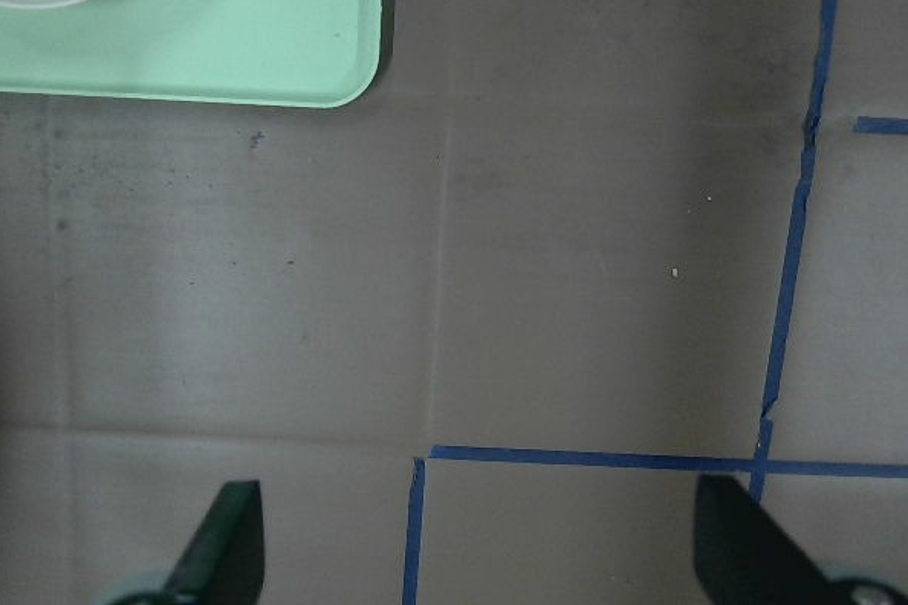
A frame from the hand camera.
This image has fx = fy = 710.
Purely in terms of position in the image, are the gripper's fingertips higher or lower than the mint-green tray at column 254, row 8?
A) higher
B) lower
B)
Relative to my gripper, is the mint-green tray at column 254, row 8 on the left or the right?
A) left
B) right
A)
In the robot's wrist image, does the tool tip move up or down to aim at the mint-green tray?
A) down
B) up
B)
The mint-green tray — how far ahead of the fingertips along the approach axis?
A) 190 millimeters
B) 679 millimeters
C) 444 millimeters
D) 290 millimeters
D)
